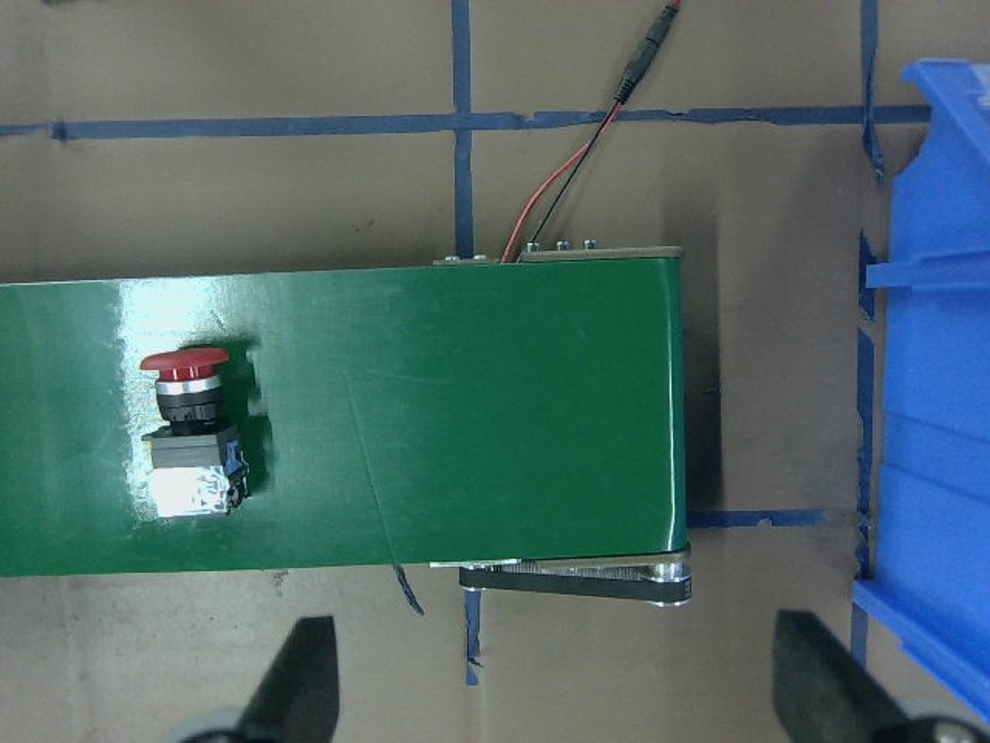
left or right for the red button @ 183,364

The answer is left.

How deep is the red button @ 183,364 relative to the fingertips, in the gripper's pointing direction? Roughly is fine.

That'd be 8 inches.

